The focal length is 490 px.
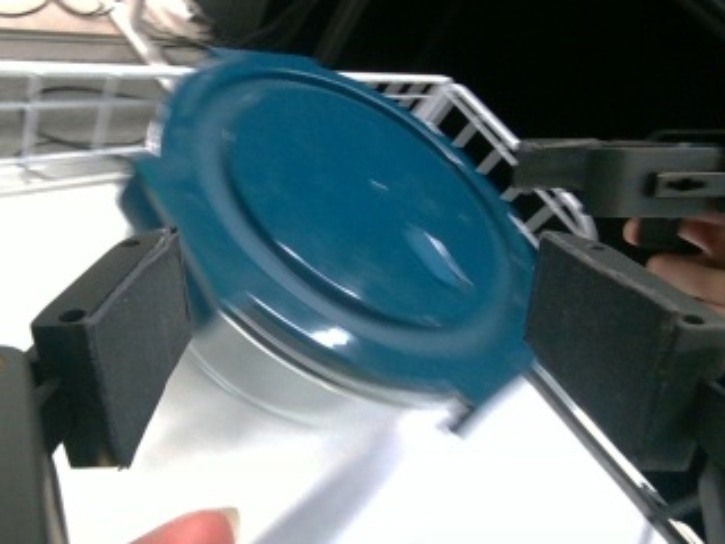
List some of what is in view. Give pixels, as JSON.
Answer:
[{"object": "teal lid", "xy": [345, 227]}]

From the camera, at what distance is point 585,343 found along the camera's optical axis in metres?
0.10

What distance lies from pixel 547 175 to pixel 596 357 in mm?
167

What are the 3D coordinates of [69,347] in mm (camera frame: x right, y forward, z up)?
(-43, 69, -11)

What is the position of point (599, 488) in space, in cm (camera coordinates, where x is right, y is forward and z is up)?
(25.4, 54.8, -23.4)

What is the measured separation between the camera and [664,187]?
0.584 feet

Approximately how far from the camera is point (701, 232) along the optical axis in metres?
0.26

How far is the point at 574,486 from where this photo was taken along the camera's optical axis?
0.53 m

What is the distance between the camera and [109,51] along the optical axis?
1564 millimetres

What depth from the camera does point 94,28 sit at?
1.58 meters

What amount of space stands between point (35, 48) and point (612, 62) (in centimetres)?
156.1

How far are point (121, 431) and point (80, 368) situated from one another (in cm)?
1.4

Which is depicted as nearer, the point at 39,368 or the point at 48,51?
the point at 39,368

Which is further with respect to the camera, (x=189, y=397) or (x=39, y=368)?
(x=189, y=397)

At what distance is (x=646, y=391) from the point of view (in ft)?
0.28

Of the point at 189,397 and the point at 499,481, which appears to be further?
the point at 499,481

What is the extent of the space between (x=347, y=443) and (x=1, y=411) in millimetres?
383

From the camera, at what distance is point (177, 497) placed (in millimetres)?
315
